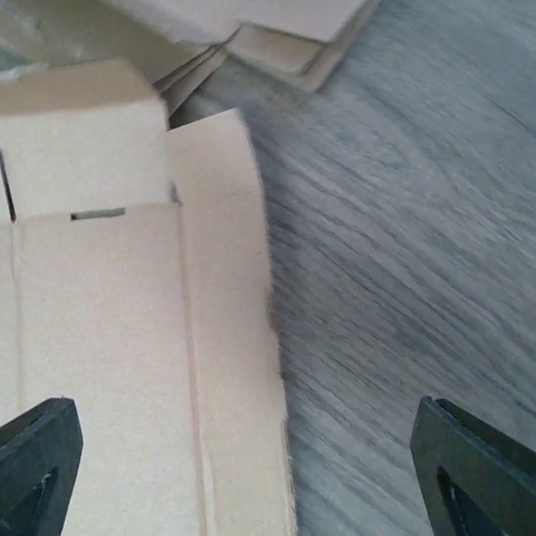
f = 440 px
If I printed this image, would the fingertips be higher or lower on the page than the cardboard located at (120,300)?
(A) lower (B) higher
A
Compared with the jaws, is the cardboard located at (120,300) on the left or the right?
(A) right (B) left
B
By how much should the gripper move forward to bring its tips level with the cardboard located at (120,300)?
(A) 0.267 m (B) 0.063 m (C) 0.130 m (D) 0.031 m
C
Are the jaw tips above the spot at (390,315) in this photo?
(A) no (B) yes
A
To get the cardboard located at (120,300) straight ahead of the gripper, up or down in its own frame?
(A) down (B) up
A
